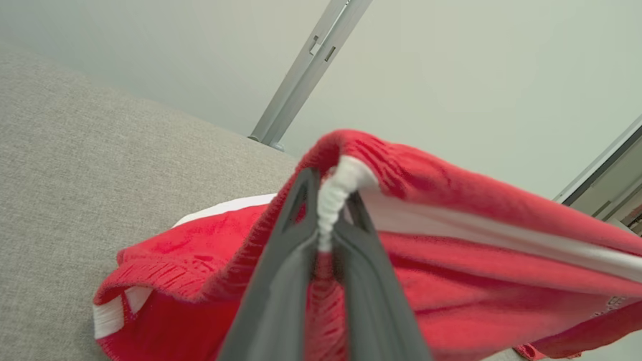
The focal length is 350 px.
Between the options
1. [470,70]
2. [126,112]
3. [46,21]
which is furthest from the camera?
[470,70]

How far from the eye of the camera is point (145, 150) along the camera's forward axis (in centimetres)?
31.7

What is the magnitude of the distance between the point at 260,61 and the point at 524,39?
0.646 m

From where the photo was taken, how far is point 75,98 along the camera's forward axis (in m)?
0.321

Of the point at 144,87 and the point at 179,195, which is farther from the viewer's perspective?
the point at 144,87

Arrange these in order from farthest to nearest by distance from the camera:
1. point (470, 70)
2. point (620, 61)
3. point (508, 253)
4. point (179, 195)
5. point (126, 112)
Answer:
point (620, 61) > point (470, 70) > point (126, 112) > point (179, 195) > point (508, 253)

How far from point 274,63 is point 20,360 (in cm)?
65.0

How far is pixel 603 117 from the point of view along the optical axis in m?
1.088

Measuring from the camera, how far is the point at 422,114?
89.9cm

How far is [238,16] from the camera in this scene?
2.100 feet

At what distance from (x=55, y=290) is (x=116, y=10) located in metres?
0.574

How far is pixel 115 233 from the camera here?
23.3cm

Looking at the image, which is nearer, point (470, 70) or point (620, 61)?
point (470, 70)

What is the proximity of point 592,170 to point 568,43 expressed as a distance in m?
0.533

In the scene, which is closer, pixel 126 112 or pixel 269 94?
pixel 126 112

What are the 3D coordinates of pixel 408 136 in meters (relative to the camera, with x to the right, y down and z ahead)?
(0.229, -0.117, 0.920)

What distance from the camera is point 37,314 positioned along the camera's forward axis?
0.174 meters

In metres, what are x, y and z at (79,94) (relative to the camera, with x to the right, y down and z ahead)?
(-0.239, -0.085, 0.329)

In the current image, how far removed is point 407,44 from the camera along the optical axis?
774mm

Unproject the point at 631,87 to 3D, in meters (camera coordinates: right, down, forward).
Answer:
(0.942, -0.283, 1.043)

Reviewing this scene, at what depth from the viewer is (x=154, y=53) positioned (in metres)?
0.638

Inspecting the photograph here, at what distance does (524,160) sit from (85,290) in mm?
1188

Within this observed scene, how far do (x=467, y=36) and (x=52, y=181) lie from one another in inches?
33.32
